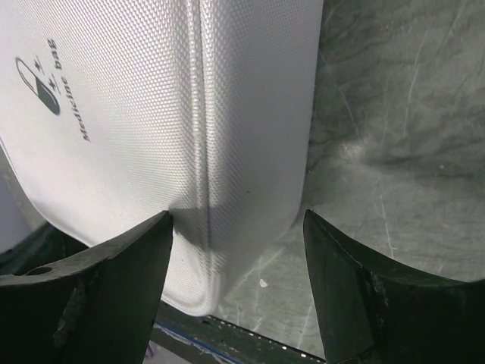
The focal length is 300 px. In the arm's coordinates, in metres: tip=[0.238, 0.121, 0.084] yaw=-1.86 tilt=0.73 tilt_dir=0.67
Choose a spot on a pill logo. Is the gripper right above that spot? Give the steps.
Pill logo: at (39, 89)
Where the gripper would land: (237, 217)
Error right in the picture ≈ -0.118 m
Error up in the picture ≈ 0.054 m
Picture right, in the arm's axes = (cos(yaw), sin(yaw)) = (cos(-1.86), sin(-1.86)) = (-0.285, -0.958)
Picture up, in the arm's axes = (-sin(yaw), cos(yaw)) = (0.958, -0.285)
Move = error right × picture right + error up × picture up = -0.118 × (-0.285, -0.958) + 0.054 × (0.958, -0.285) = (0.085, 0.098) m
Goal = tip + move = (0.238, 0.121) + (0.085, 0.098) = (0.323, 0.219) m
Length of the move = √(0.085² + 0.098²) = 0.130 m
Lined up (within 0.02 m)? 0.130 ≥ 0.02, so no
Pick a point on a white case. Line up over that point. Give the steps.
White case: at (144, 108)
Where the gripper would land: (237, 217)
Error right in the picture ≈ -0.028 m
Error up in the picture ≈ 0.055 m
Picture right, in the arm's axes = (cos(yaw), sin(yaw)) = (cos(-1.86), sin(-1.86)) = (-0.285, -0.958)
Picture up, in the arm's axes = (-sin(yaw), cos(yaw)) = (0.958, -0.285)
Move = error right × picture right + error up × picture up = -0.028 × (-0.285, -0.958) + 0.055 × (0.958, -0.285) = (0.061, 0.011) m
Goal = tip + move = (0.238, 0.121) + (0.061, 0.011) = (0.299, 0.132) m
Length of the move = √(0.061² + 0.011²) = 0.062 m
Lined up to begin with (within 0.02 m)? 0.062 ≥ 0.02, so no
